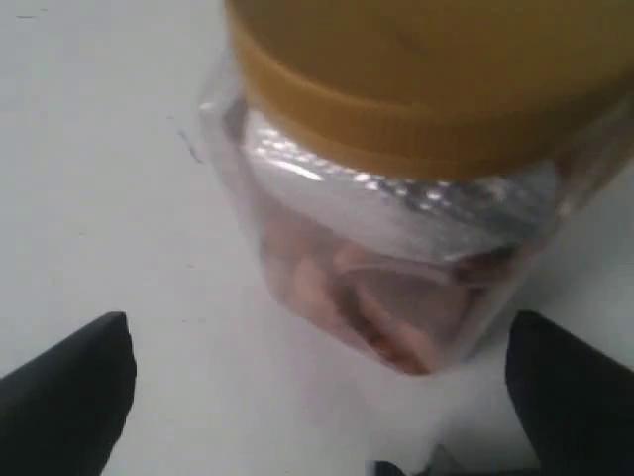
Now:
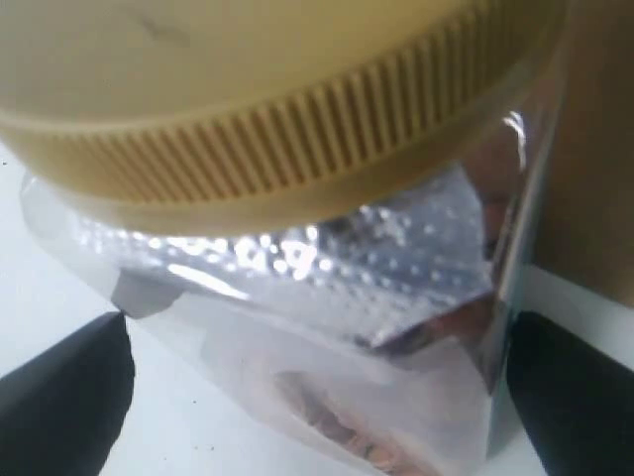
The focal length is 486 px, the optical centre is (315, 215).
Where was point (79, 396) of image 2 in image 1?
on the gripper
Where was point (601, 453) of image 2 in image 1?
on the gripper
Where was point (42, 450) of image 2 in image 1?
on the gripper
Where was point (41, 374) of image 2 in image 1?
on the gripper
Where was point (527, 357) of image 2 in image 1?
on the gripper
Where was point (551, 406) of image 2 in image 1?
on the gripper
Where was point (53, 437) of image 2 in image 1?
on the gripper
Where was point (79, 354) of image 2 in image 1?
on the gripper
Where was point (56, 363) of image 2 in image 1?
on the gripper
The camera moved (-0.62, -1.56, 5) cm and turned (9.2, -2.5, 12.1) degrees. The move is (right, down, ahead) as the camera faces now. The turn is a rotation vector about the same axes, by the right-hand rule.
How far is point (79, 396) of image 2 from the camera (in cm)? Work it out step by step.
Match in image 1: it moves with the camera, so can't triangulate
Depth ≈ 9.5 cm
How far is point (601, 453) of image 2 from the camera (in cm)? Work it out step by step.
Match in image 1: it moves with the camera, so can't triangulate
Depth ≈ 8.5 cm
